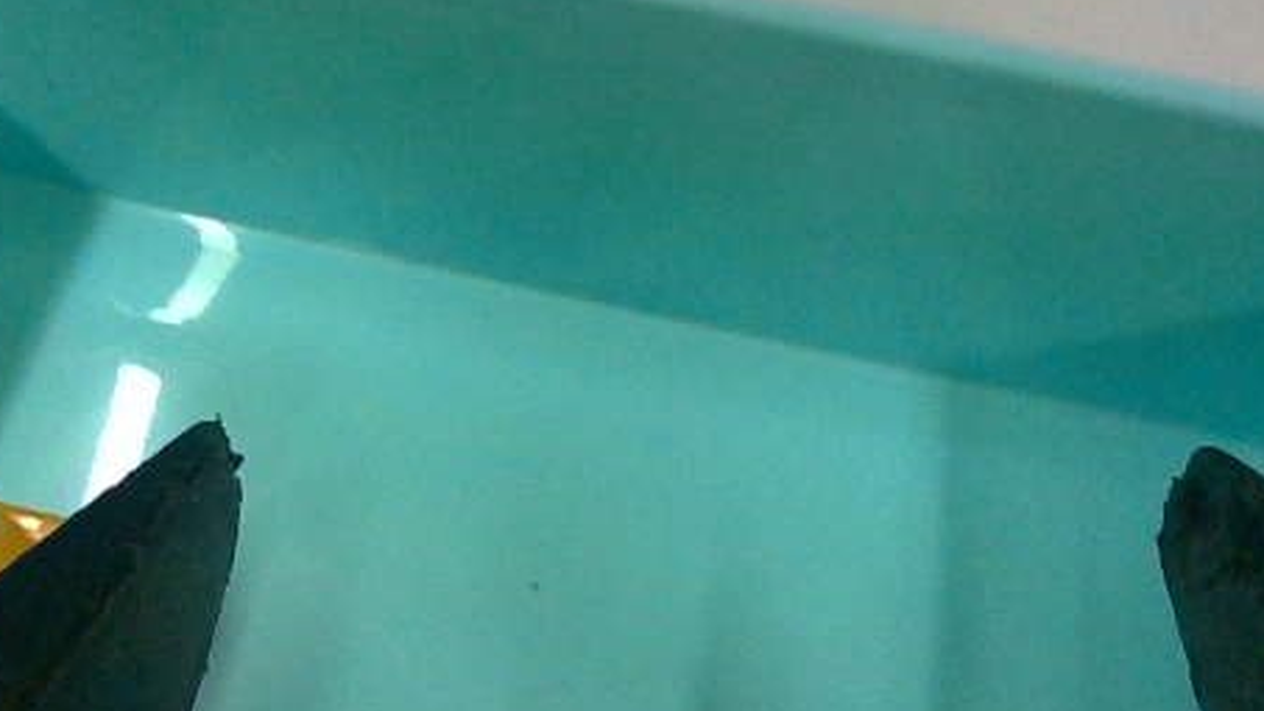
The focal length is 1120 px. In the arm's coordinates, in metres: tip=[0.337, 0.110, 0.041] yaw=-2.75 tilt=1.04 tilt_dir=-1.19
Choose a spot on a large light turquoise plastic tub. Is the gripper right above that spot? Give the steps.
Large light turquoise plastic tub: at (715, 377)
Where the gripper would land: (643, 667)
Gap right in the picture ≈ 0.015 m
Gap up in the picture ≈ 0.058 m
Picture right, in the arm's axes = (cos(yaw), sin(yaw)) = (cos(-2.75), sin(-2.75)) = (-0.924, -0.382)
Picture up, in the arm's axes = (-sin(yaw), cos(yaw)) = (0.382, -0.924)
Move = gap right × picture right + gap up × picture up = 0.015 × (-0.924, -0.382) + 0.058 × (0.382, -0.924) = (0.008, -0.059) m
Target = tip + move = (0.337, 0.110) + (0.008, -0.059) = (0.345, 0.051) m
Length of the move = √(0.008² + (-0.059)²) = 0.060 m
Lined up (within 0.02 m)? 0.060 ≥ 0.02, so no
